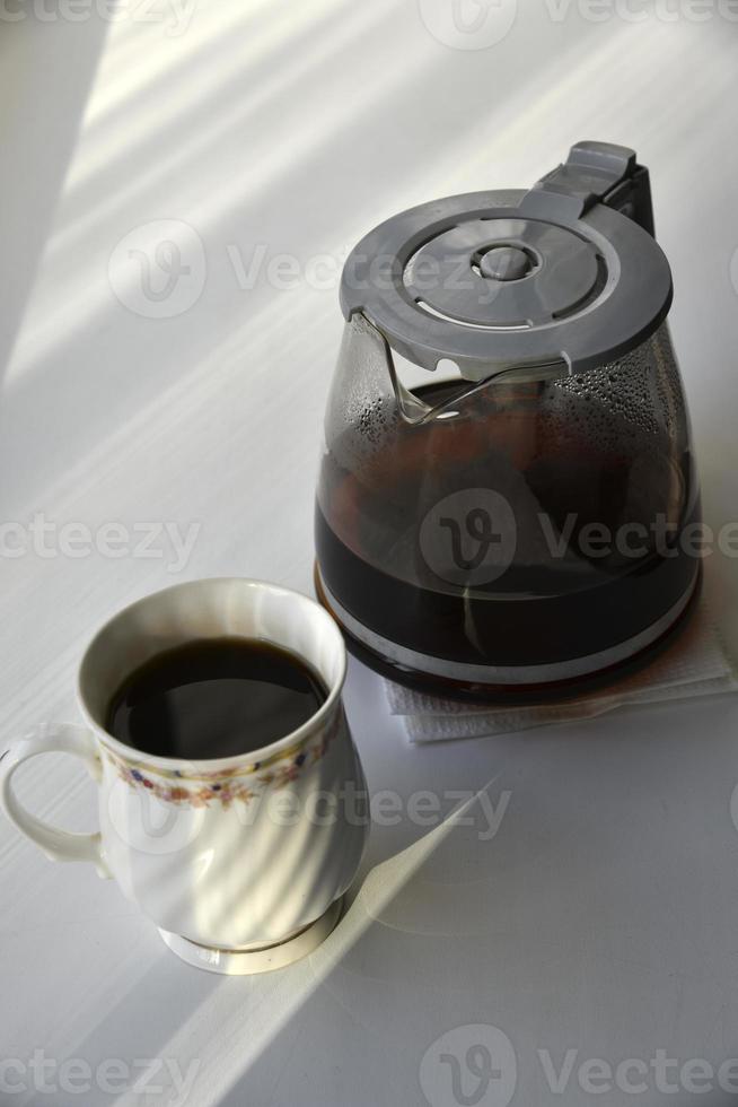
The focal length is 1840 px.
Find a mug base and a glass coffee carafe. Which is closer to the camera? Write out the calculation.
Mug base: at (256, 953), depth ~ 59.8 cm
Glass coffee carafe: at (510, 441), depth ~ 69.2 cm
Comparison: 59.8 < 69.2
Closer to the camera: mug base
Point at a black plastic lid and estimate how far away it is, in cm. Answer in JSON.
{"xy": [519, 271], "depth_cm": 63.2}
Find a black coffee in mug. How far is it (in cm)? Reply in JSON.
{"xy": [214, 699], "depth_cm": 58.0}
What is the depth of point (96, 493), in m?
0.785
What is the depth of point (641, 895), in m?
0.617
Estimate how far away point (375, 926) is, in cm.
61.0
